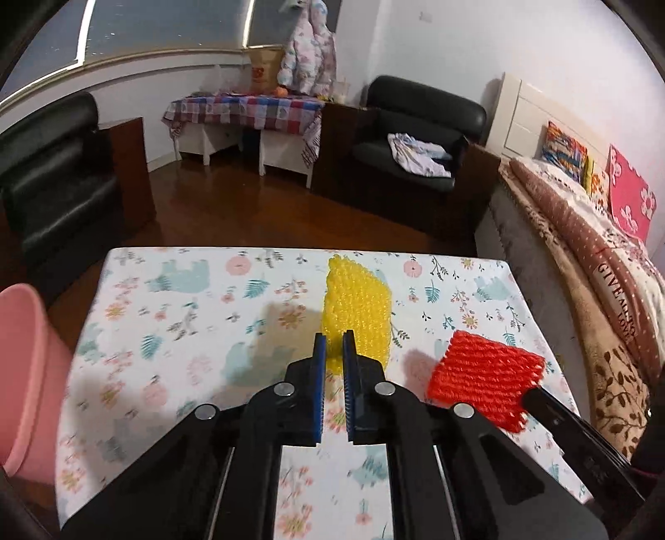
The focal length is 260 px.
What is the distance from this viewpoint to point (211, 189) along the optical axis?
1349 millimetres

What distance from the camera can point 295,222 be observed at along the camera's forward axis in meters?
1.208

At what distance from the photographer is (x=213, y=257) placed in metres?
0.235

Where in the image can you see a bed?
(582, 232)

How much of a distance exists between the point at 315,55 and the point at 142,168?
1229 millimetres

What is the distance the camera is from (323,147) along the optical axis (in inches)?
47.63

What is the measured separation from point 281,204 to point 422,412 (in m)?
1.341

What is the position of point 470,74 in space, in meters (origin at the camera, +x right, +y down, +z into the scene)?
(0.929, -1.353, 1.156)

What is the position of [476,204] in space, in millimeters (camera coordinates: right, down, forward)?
(686, -330, 1065)

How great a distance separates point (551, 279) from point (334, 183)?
1.136 m

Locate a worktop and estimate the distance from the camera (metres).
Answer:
[175,298], 0.200 metres

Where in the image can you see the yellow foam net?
[358,307]

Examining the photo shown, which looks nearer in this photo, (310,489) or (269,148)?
(310,489)

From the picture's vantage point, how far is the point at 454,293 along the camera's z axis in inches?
10.54

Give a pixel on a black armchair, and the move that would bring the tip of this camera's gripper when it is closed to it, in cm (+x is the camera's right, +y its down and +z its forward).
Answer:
(420, 136), offset (52.0, -86.0, 119.7)

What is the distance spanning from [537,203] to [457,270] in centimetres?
71.1

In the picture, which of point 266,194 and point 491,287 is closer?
point 491,287

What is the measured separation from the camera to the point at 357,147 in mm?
1164

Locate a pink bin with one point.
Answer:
(29, 374)

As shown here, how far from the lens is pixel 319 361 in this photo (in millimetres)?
96

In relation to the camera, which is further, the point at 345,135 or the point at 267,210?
the point at 267,210

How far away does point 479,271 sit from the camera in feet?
0.971
